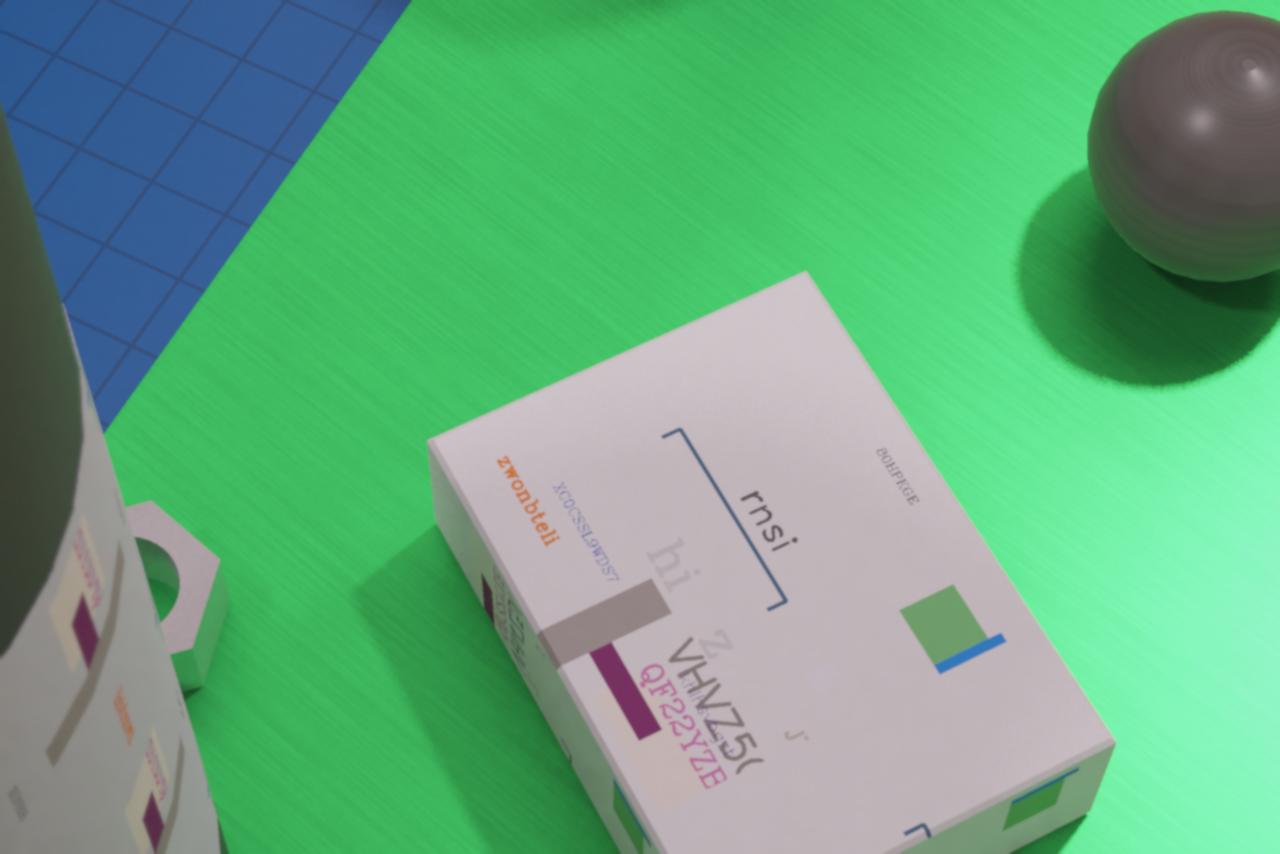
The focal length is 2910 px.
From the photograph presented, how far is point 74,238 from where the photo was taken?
0.476 meters

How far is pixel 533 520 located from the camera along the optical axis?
0.421 m

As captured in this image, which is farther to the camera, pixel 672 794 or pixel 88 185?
pixel 88 185

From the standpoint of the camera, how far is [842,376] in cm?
43.3

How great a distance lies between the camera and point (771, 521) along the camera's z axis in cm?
42.1

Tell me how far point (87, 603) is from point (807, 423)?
6.46 inches

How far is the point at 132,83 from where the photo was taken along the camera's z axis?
0.491 metres

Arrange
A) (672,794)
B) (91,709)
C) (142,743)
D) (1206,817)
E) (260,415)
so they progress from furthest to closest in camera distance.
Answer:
(260,415) → (1206,817) → (672,794) → (142,743) → (91,709)

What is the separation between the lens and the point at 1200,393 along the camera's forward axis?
1.522 ft

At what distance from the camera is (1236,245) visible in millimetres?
448

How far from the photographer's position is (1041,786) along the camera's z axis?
15.93 inches

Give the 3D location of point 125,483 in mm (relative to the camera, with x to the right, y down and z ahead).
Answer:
(-80, 9, 453)

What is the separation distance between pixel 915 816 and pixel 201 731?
109 mm

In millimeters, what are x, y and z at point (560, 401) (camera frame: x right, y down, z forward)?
(-12, -4, 431)

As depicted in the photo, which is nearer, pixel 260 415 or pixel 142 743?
pixel 142 743

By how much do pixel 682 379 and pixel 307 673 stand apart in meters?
0.072

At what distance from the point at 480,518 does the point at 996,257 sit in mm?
107
